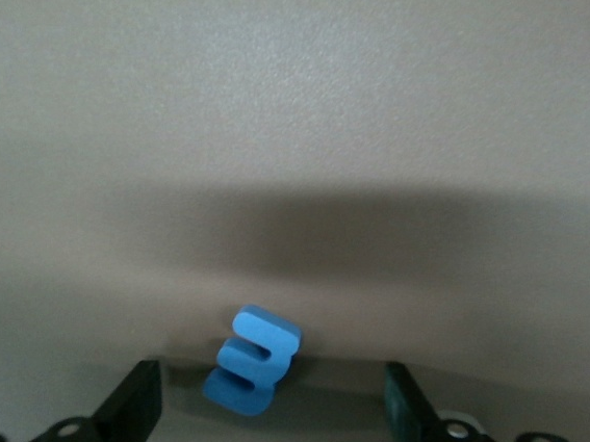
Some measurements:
[request] The spot at (582,19) and the spot at (495,92): distance?
A: 4.4 cm
B: 3.1 cm
[reply] B
[request] camera to the spot at (495,92) distance pls
A: 7.3 cm
B: 12.2 cm
C: 20.4 cm
D: 34.1 cm
[reply] B
[request] How far does the spot at (279,61) lie from the point of view of this shot?
A: 56.8 cm
B: 26.8 cm
C: 12.7 cm
[reply] C
[request] Please estimate how far the spot at (501,113) lies from the spot at (37,258).
A: 8.2 cm
B: 16.5 cm
C: 33.2 cm
[reply] B
